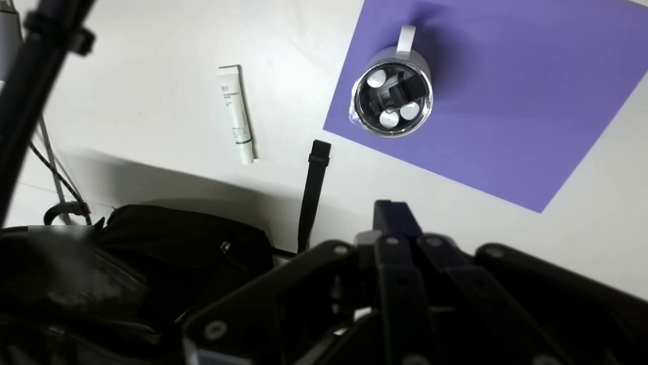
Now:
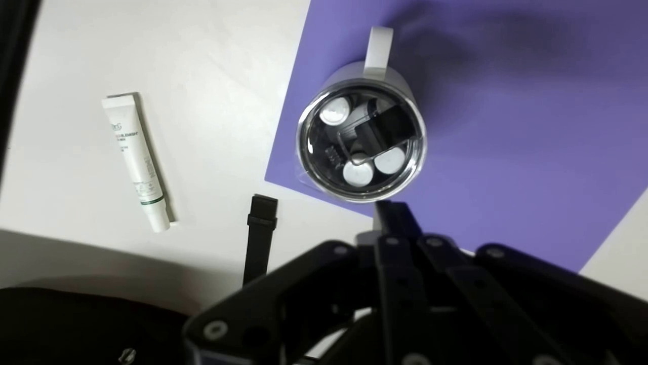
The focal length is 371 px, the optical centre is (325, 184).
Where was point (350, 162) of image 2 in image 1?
[385, 111]
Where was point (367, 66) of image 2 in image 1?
[398, 50]
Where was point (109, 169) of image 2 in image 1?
[214, 118]
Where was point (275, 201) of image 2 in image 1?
[329, 144]
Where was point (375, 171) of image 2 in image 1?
[400, 118]
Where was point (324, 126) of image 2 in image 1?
[369, 88]
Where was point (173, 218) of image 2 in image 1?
[256, 156]
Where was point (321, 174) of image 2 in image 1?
[366, 118]
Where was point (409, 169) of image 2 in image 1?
[422, 115]
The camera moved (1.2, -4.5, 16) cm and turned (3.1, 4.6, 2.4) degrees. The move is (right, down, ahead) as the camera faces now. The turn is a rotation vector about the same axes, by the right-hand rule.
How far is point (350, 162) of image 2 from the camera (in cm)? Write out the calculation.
Same point in image 1: (385, 111)
Lens distortion: small
Corrected for the turn = (385, 111) rotated by (-3.1, -4.6, -2.4) degrees = (352, 130)
Shift in y = 130 - 162 = -32 px
Pixels from centre = 130 - 184 = -54 px
Depth = (focal length * move down - pixels from centre * move ahead) / shift = (371 * (-4.5) - (-54) * 16) / (-32) = (-1669.5 - (-864)) / (-32) = -805.5 / (-32) = 25.2 cm
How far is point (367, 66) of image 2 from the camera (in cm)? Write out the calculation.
Same point in image 1: (398, 50)
Lens distortion: small
Corrected for the turn = (398, 50) rotated by (-3.1, -4.6, -2.4) degrees = (361, 71)
Shift in x = 361 - 367 = -6 px, too small to triangulate
Depth ≈ 23.6 cm
